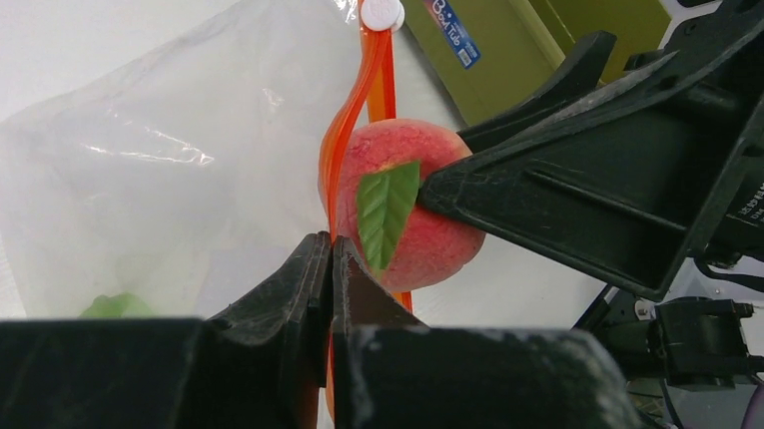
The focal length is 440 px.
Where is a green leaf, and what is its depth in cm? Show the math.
Position in the image: (386, 208)
Opposite edges: (357, 207), (406, 221)
Span in the image = sqrt((406 - 357)^2 + (221 - 207)^2) = 51 px
True span: about 1.8 cm
Distance = focal length * true span / span in the image = 440 * 1.8 / 51 = 15.5 cm
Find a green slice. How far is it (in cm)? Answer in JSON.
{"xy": [117, 305], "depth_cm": 32.3}
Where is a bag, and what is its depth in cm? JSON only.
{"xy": [167, 160], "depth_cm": 37.7}
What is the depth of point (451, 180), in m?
0.15
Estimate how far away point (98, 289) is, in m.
0.32
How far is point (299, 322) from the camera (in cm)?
7.7
